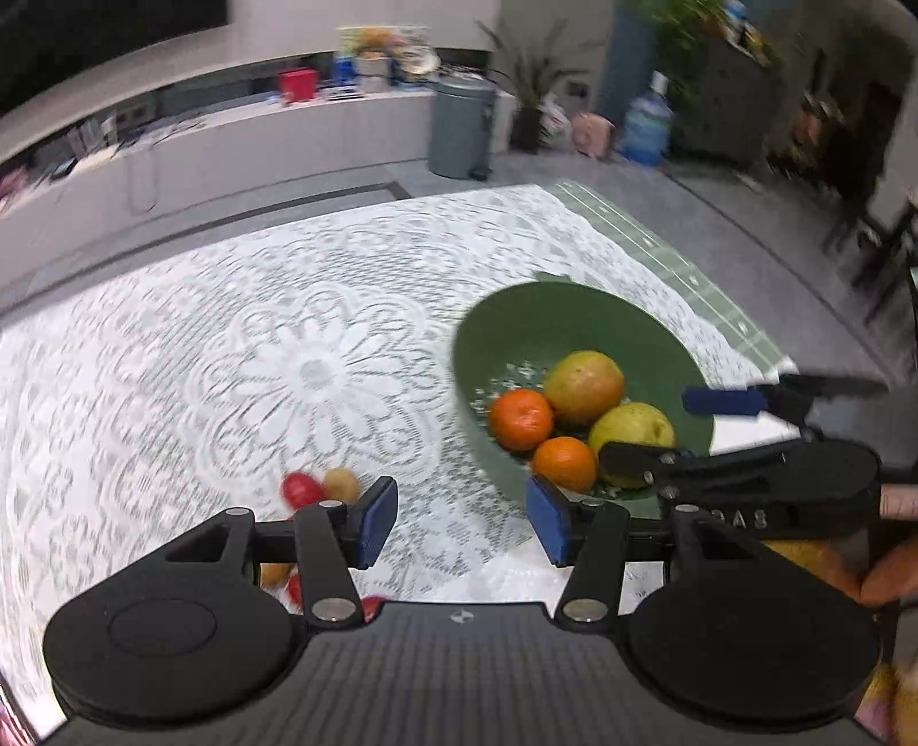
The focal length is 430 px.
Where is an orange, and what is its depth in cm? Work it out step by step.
Pixel: (521, 418)
Endpoints: (504, 394), (538, 444)
Size in the image = √((538 - 504)² + (444 - 394)²) = 60 px
Physical size ≈ 4.4 cm
Depth = focal length × physical size / size in the image = 430 × 4.4 / 60 = 31.5 cm
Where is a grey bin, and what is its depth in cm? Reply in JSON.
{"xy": [463, 104], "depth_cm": 134.7}
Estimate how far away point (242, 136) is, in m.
1.24
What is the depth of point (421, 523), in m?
0.29
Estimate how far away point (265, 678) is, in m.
0.04
